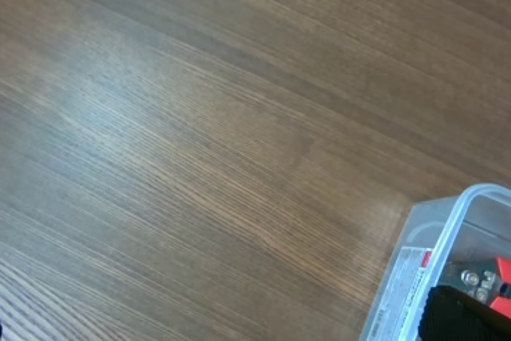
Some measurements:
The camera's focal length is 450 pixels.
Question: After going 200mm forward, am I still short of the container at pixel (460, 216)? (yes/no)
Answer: No.

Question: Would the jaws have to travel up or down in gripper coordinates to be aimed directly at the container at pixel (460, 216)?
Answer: Down.

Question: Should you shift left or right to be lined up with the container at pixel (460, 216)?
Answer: Right.

